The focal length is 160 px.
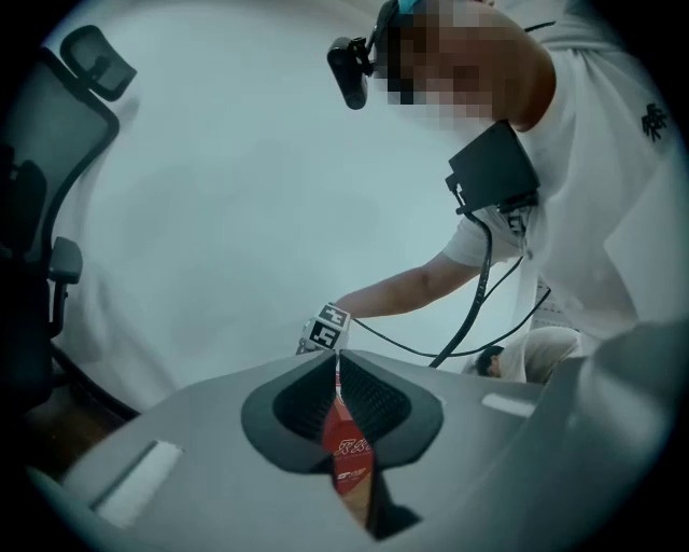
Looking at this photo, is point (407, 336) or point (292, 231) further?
point (407, 336)

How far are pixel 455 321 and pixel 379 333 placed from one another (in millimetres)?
533

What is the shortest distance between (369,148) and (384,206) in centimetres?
23.5

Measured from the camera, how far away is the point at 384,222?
548mm

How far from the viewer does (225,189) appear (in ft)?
1.107

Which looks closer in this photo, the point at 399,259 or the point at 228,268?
the point at 228,268

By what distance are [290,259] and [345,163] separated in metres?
0.364

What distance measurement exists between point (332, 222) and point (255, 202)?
220 millimetres

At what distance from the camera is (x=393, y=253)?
0.567 m

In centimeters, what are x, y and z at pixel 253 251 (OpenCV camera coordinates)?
(-23.0, -5.8, 38.1)

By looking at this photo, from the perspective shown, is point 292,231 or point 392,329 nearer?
point 292,231

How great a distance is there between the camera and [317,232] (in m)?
0.451

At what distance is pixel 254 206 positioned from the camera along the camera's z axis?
375mm

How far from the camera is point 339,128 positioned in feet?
1.514

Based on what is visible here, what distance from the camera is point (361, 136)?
496 mm

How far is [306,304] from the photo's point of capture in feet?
1.455

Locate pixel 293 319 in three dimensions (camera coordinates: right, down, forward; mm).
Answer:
(-139, 125, 429)

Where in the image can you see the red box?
(347, 453)
